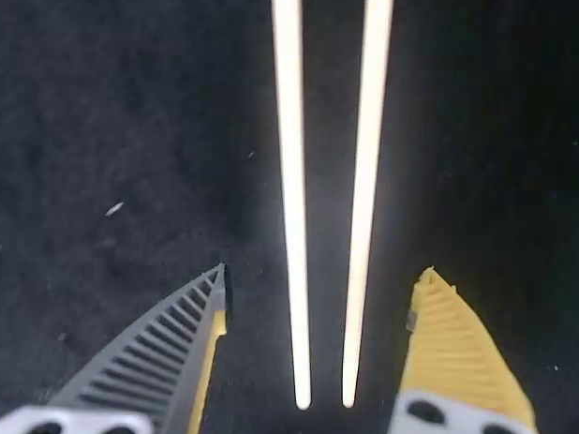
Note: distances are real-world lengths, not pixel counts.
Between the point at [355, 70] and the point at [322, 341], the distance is 9.4cm.
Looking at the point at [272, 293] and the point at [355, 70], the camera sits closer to the point at [355, 70].
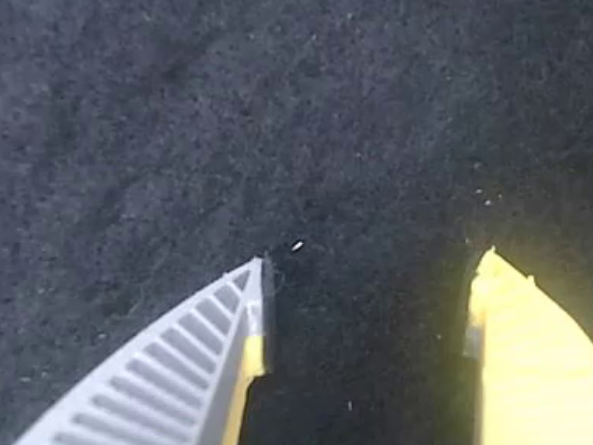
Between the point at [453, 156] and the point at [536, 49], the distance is 2.4cm.
